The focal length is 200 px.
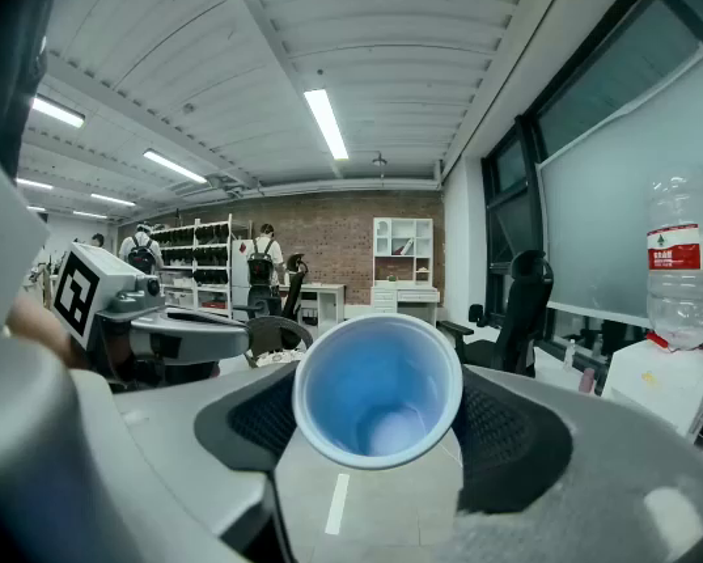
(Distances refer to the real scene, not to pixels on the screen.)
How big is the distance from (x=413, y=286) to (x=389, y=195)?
1568mm

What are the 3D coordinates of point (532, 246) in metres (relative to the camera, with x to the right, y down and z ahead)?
(1.613, -0.300, 1.347)

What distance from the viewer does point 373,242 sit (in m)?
3.08

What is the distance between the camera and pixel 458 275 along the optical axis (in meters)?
2.44

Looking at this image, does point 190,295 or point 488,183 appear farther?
point 190,295

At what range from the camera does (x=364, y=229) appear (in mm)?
3248

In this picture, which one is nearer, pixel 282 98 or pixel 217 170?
pixel 282 98

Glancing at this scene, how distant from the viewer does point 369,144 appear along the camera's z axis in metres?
2.35

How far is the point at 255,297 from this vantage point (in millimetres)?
2155

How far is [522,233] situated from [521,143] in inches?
33.81

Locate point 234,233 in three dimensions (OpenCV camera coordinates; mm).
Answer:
(-2308, -912, 3623)

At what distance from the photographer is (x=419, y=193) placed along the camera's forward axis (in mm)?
3034

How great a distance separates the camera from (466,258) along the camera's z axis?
216.9 centimetres

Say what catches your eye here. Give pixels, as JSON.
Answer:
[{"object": "cup", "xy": [377, 390]}, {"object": "dispenser", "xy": [661, 385]}]

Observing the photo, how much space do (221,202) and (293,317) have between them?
365.1cm

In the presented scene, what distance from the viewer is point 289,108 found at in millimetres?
1667

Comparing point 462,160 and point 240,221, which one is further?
point 240,221

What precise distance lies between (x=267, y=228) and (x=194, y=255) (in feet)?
7.10
